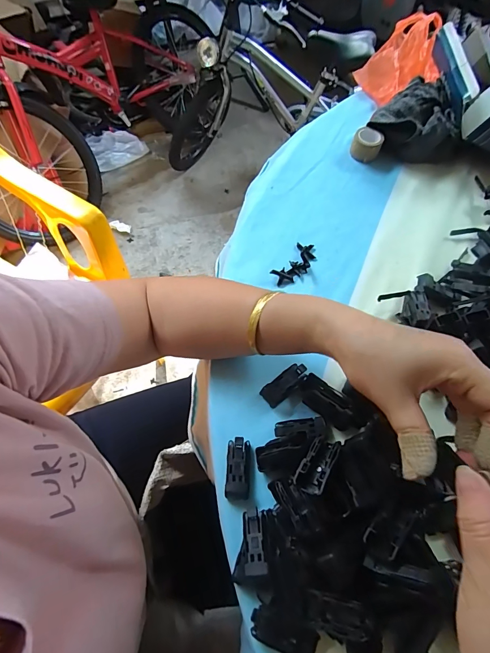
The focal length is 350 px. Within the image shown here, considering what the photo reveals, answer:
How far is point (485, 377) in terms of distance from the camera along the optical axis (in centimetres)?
19.0

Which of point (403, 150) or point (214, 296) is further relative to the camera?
point (403, 150)

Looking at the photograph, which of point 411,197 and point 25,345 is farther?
point 411,197

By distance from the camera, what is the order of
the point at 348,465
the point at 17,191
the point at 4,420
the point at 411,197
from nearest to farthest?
the point at 4,420, the point at 348,465, the point at 411,197, the point at 17,191

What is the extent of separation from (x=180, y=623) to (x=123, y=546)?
0.977 ft

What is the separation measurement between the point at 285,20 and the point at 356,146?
851mm

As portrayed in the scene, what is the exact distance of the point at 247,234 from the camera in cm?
41.4

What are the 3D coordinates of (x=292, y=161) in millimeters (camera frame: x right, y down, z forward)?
(65, -223, 480)

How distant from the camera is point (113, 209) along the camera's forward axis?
60.82 inches

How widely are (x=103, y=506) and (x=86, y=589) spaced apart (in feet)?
0.176

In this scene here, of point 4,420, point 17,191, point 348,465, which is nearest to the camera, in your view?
point 4,420

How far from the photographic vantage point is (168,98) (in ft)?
5.552

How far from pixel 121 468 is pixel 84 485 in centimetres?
36.0

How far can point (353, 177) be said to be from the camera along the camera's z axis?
0.464m

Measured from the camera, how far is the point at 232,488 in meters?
0.276

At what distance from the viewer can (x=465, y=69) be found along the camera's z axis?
409mm

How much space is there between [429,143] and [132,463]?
651 millimetres

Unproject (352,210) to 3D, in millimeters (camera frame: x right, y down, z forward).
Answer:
(133, -142, 433)

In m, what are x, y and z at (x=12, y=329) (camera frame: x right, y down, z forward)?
(-0.142, 0.002, 0.212)

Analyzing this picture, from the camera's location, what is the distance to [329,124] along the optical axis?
1.675ft

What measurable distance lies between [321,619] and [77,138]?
1.672 m

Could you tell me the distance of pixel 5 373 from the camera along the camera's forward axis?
0.204 metres

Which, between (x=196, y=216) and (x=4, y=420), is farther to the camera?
(x=196, y=216)
